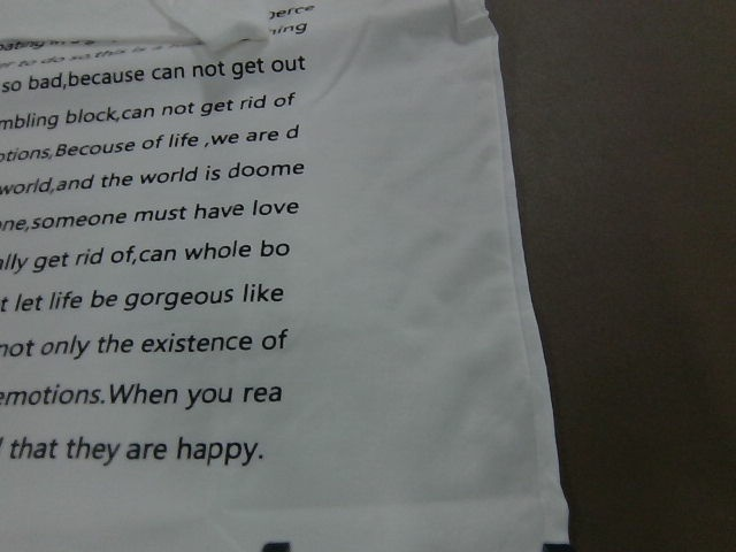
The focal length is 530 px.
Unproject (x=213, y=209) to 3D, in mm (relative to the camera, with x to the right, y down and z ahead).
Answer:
(-77, -32, 261)

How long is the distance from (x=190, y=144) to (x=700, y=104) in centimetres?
25.4

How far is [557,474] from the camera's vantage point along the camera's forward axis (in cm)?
19.4

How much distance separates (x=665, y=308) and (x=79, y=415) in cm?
24.7

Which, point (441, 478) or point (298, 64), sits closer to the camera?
point (441, 478)

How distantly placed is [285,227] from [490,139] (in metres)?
0.107

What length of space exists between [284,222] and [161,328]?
0.241 ft

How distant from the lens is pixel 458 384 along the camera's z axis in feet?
0.693

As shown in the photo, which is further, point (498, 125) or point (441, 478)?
point (498, 125)

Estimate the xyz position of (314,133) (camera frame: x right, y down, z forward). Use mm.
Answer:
(-28, -72, 273)

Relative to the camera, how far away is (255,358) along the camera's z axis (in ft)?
0.744

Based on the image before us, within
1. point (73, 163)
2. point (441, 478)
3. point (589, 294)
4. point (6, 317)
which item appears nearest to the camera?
point (441, 478)

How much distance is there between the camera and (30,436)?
0.225m

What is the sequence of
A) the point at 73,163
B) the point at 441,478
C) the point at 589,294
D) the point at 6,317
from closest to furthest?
the point at 441,478 → the point at 589,294 → the point at 6,317 → the point at 73,163

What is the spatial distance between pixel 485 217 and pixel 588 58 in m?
0.109

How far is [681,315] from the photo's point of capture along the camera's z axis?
0.212 meters

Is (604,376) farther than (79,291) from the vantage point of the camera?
No

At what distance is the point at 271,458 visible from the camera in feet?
0.686

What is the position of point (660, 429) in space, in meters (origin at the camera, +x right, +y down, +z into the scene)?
(0.108, 0.058, 0.196)

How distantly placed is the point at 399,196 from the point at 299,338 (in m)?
0.082

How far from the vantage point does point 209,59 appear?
0.297 meters

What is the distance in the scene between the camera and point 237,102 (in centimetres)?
28.8

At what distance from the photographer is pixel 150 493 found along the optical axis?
0.686 feet
